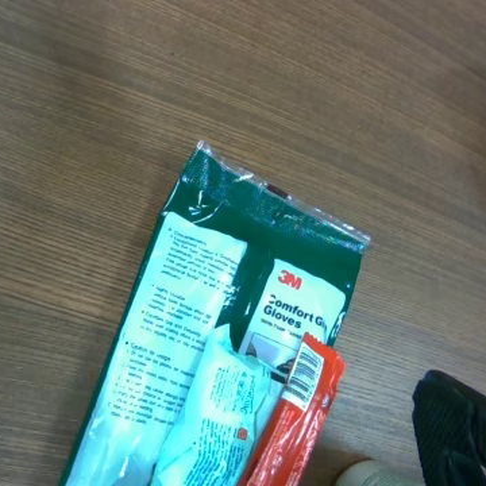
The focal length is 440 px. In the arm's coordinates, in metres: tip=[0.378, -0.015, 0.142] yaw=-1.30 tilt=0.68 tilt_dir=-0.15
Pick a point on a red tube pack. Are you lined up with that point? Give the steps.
Red tube pack: pixel (288, 439)
Where the gripper would land if it went straight down: (94, 346)
Offset right in the image ~ 0.091 m
Offset up in the image ~ -0.043 m
Image right, in the arm's axes = (cos(yaw), sin(yaw)) = (cos(-1.30), sin(-1.30)) = (0.267, -0.964)
Image up, in the arm's axes = (-sin(yaw), cos(yaw)) = (0.964, 0.267)
Move = offset right * image right + offset up * image up = 0.091 * (0.267, -0.964) + (-0.043) * (0.964, 0.267) = (-0.017, -0.099) m
Target = tip + move = (0.378, -0.015) + (-0.017, -0.099) = (0.361, -0.114) m
Length of the move = sqrt((-0.017)**2 + (-0.099)**2) = 0.100 m
Lined up (within 0.02 m)? 0.100 >= 0.02, so no
